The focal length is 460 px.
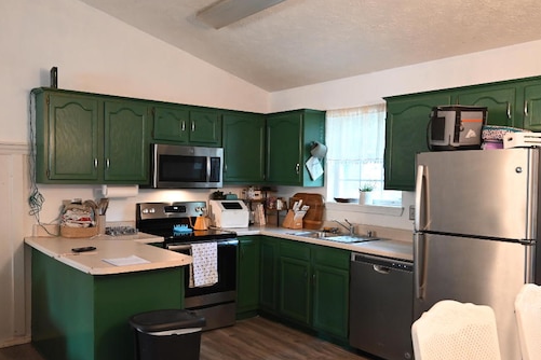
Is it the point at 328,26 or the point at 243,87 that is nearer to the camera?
the point at 328,26

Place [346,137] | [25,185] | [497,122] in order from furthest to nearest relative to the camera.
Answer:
[346,137] → [25,185] → [497,122]

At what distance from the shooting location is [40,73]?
3.89 m

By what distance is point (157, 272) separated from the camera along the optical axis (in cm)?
293

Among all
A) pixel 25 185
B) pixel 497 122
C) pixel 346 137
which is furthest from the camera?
pixel 346 137

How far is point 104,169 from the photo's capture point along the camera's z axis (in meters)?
3.95

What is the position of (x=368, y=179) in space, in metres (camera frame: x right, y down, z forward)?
(0.94, 0.00, 4.47)

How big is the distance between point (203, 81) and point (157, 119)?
0.90 meters

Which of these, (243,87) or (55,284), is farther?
(243,87)

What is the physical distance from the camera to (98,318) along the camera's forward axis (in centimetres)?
269

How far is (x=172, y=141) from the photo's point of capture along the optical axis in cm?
437

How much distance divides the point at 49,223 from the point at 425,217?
10.1ft

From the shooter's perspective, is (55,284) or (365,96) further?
(365,96)

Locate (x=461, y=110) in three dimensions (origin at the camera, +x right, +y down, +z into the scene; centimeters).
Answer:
(125, -45, 307)

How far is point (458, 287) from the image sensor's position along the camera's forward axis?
9.49 feet

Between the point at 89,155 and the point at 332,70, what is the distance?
7.83ft

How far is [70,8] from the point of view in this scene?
4.03m

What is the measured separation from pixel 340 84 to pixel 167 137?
1.79 m

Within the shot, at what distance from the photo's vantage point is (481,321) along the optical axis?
5.25ft

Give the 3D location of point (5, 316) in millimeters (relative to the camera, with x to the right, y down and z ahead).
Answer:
(-2220, 1146, 3759)

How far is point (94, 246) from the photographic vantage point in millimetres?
3386

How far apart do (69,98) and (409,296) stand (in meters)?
3.07

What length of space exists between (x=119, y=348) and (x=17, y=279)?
161 cm
